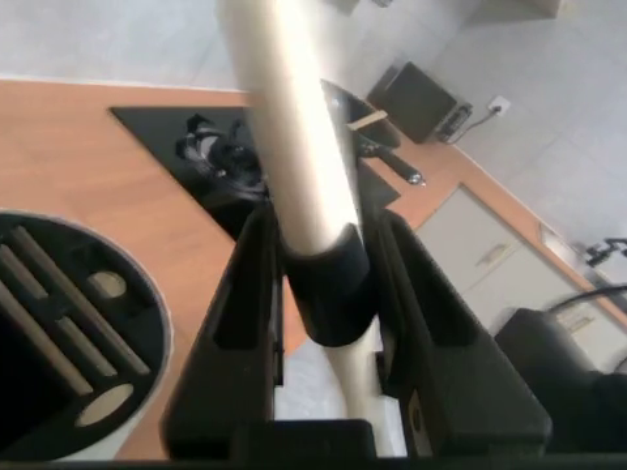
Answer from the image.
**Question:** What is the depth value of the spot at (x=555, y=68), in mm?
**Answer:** 1754 millimetres

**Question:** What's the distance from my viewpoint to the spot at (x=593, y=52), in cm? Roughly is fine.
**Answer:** 169 centimetres

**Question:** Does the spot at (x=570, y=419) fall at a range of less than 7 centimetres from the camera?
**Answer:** no

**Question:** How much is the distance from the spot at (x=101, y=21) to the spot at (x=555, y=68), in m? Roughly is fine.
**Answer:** 1.75 metres

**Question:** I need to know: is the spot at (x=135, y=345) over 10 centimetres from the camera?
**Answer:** yes

